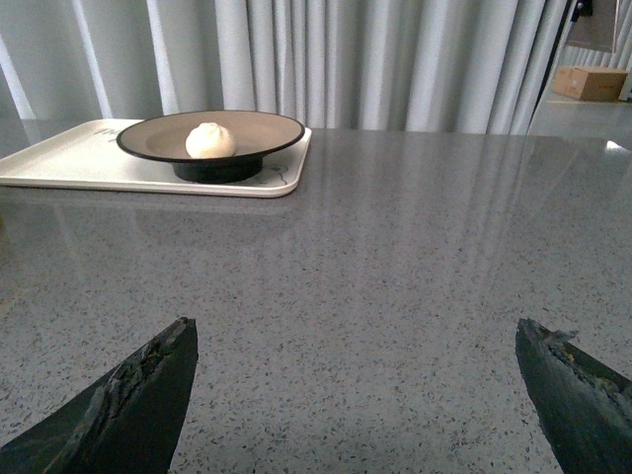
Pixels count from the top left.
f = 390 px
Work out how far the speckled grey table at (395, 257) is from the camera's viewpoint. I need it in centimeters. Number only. 34.1
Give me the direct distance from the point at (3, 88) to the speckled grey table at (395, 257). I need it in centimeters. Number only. 79.5
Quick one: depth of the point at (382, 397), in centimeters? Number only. 21.5
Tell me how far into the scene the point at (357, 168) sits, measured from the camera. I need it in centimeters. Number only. 53.1
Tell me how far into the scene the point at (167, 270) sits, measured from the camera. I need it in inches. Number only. 12.5
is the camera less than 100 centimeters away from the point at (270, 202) yes
